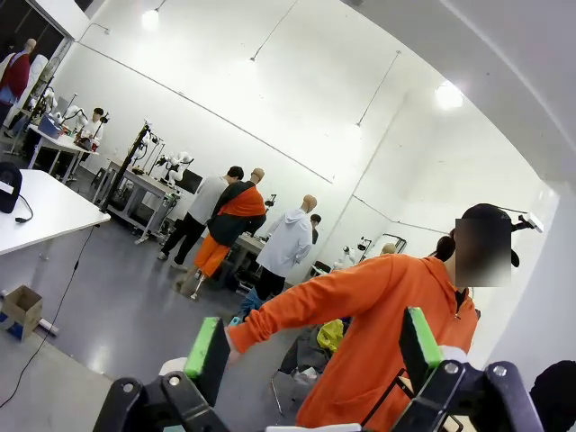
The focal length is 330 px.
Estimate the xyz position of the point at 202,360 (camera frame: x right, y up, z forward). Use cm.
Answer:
(-3.1, -5.1, 10.9)

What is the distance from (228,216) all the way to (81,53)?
4.912 m

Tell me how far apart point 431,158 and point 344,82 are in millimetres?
2233

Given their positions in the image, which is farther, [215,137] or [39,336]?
[215,137]

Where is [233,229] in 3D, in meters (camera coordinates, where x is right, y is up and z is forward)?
(-0.583, -0.094, 3.429)

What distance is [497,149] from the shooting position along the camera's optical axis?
396.9cm

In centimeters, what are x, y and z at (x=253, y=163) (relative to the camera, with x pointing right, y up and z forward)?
(-61.4, 100.8, 562.5)

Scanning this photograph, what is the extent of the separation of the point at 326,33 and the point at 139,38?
353.0cm

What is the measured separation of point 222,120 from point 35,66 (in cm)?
387.1

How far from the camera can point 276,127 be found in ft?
18.321

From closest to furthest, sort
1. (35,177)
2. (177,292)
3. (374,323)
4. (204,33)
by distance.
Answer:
(374,323) < (35,177) < (177,292) < (204,33)

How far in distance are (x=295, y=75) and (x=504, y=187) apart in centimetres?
393.7

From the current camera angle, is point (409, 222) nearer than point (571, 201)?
No

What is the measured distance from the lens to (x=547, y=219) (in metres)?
1.777

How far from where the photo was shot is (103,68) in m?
4.980

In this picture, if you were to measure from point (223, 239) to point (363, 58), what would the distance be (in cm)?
441.9

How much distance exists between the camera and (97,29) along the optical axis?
483.4 cm

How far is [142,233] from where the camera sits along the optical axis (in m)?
4.375

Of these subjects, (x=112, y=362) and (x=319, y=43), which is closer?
(x=112, y=362)

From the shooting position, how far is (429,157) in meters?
5.985

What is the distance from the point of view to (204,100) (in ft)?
17.561

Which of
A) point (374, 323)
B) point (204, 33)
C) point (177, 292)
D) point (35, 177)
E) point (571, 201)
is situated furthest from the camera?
point (204, 33)

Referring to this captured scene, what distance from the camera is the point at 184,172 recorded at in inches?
175.91
